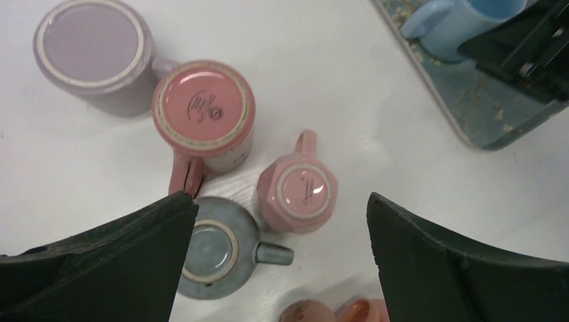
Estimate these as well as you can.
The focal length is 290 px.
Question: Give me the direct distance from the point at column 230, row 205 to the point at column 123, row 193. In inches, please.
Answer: 5.7

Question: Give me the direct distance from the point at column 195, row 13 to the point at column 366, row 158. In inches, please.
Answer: 11.5

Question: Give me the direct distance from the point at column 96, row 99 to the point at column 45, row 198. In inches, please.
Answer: 5.3

